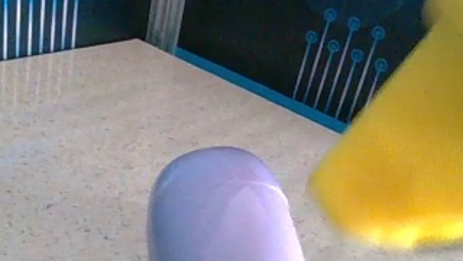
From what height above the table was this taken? about 0.289 m
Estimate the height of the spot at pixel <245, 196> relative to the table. about 0.253 m
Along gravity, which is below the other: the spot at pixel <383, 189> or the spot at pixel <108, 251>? the spot at pixel <108, 251>
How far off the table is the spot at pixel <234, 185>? about 0.254 m
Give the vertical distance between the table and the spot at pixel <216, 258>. about 0.249 m
